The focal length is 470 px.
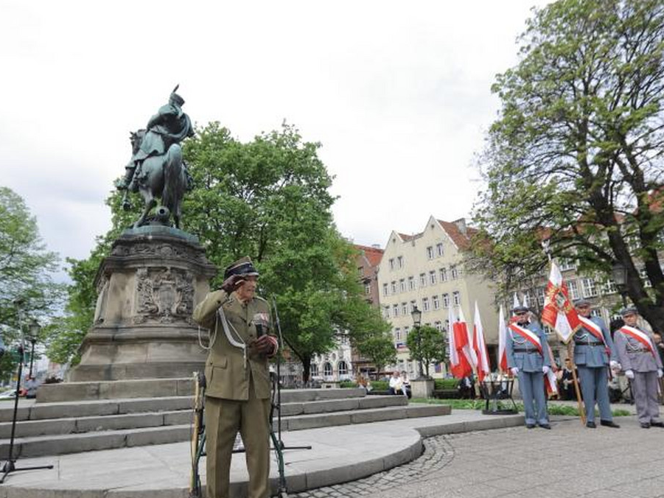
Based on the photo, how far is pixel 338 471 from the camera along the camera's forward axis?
4.77 metres

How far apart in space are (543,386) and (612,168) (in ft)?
34.0

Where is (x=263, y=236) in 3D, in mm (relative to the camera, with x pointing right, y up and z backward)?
(-3421, 606, -23697)

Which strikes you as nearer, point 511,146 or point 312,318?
point 511,146

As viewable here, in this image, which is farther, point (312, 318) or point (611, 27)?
point (312, 318)

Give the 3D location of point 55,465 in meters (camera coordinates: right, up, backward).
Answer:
(-3.17, -2.48, -5.49)

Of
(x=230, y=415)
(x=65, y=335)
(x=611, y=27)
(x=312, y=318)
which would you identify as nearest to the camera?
(x=230, y=415)

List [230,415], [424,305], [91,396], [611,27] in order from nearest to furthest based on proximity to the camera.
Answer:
[230,415] < [91,396] < [611,27] < [424,305]

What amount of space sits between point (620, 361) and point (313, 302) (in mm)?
14976

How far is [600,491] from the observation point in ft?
13.2

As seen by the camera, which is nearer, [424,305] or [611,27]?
[611,27]

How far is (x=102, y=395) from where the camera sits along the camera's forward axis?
846 centimetres

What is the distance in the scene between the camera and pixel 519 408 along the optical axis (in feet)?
38.7

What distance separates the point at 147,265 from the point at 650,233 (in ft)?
50.0

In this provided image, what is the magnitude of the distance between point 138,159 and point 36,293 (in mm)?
16785

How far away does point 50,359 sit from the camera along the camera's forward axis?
32.8 metres

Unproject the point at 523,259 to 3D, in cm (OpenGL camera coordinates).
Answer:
(726, -41, -1756)

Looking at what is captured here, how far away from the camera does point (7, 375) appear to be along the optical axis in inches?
1007

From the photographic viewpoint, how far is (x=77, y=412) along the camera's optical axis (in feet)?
24.4

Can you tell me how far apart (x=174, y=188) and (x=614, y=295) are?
1647cm

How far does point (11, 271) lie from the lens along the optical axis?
23.5m

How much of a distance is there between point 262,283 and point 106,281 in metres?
11.9

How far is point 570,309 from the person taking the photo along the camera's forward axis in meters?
9.05
